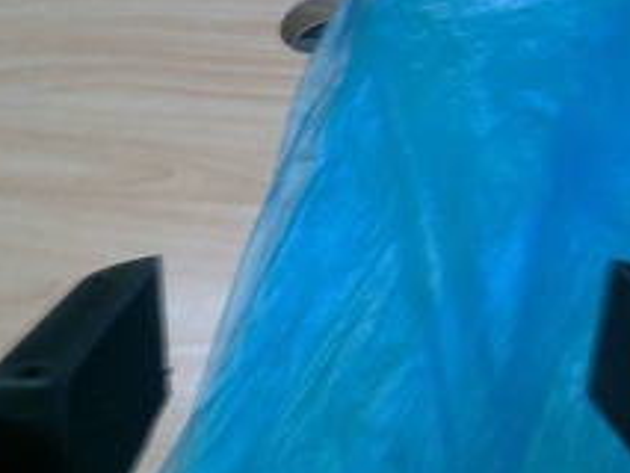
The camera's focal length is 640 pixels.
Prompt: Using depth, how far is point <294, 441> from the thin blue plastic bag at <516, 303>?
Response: About 7.4 cm.

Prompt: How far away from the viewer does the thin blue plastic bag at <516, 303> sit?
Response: About 18.2 cm.

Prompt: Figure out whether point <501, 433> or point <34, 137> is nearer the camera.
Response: Point <501, 433>.

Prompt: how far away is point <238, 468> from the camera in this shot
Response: About 18.1 cm.

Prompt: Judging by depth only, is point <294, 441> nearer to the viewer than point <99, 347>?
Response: No.

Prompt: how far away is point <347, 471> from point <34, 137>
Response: About 23.0 cm.

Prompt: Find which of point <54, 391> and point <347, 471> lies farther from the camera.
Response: Point <347, 471>.

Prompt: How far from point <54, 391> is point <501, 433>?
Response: About 13.1 cm.

